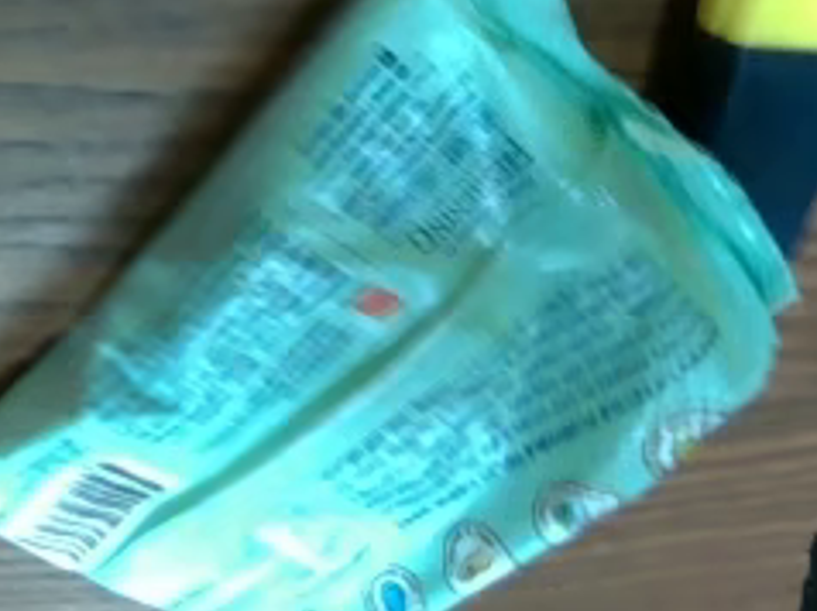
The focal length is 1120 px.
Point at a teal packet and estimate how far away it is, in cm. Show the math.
Position in the image: (430, 334)
Opposite edges: (205, 182), (592, 517)
Apparent span = sqrt((592 - 205)^2 + (517 - 182)^2) = 512 px
True span ≈ 7.0 cm
Distance = focal length * true span / apparent span = 1120 * 7.0 / 512 = 15.3 cm
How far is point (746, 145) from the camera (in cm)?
15.0
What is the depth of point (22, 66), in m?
0.150
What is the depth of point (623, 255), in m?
0.139
